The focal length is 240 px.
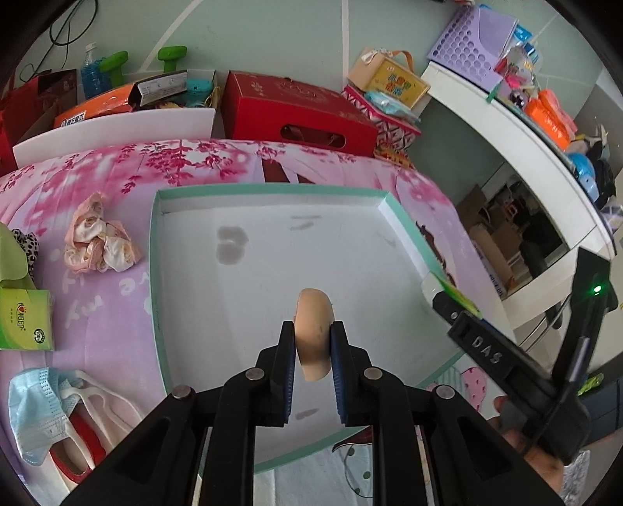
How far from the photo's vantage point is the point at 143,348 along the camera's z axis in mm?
137

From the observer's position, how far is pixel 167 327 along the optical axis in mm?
152

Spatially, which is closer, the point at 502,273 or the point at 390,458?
the point at 390,458

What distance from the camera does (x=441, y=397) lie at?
0.201 feet

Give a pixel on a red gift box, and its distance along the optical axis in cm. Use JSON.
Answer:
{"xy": [292, 109], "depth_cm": 38.0}

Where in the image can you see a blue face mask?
(35, 408)

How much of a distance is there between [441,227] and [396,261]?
0.173 meters

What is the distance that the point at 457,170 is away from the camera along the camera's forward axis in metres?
1.140

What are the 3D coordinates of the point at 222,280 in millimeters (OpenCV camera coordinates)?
(-74, 10, 192)

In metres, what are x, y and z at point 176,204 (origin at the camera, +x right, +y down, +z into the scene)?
(-0.130, -0.062, 0.201)

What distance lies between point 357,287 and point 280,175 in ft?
0.578

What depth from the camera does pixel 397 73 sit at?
471 millimetres

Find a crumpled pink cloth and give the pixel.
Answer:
(99, 237)

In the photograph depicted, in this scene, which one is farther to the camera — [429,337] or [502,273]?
[502,273]

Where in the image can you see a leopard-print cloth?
(25, 245)

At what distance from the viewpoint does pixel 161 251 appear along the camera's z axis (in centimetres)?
18.0

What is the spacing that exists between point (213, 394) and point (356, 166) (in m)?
0.399

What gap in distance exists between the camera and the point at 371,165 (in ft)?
1.350

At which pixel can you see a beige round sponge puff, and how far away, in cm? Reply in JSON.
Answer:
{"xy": [313, 323], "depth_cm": 11.2}

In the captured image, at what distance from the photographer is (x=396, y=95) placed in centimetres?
54.5

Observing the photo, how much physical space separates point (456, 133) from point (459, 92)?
0.567 meters

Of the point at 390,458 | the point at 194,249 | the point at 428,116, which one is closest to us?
the point at 390,458

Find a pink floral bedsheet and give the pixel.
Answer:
(97, 311)
